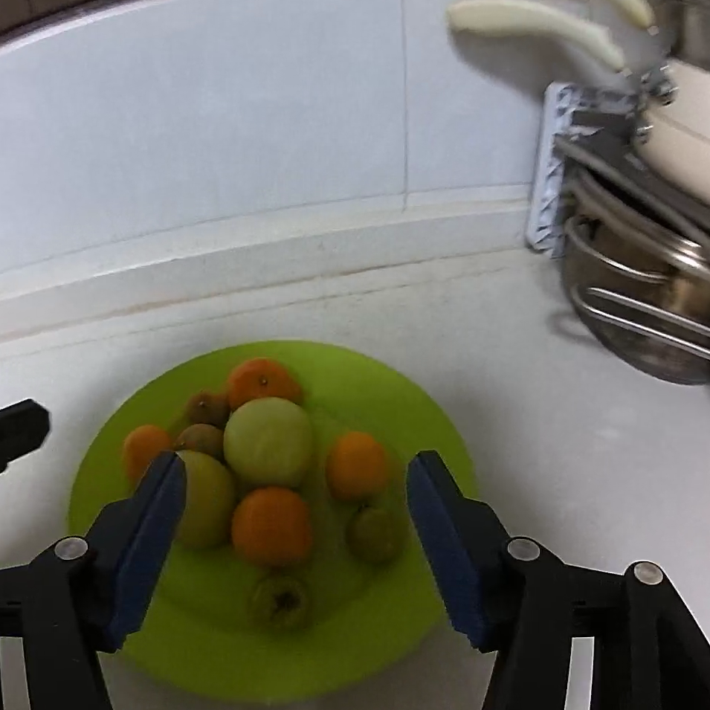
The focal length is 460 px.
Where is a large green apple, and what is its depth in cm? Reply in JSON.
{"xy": [267, 436], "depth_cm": 22.0}
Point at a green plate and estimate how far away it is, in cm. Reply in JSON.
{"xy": [197, 641], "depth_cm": 17.3}
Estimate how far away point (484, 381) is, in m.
0.292
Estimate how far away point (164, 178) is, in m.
0.332
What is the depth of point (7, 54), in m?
0.238
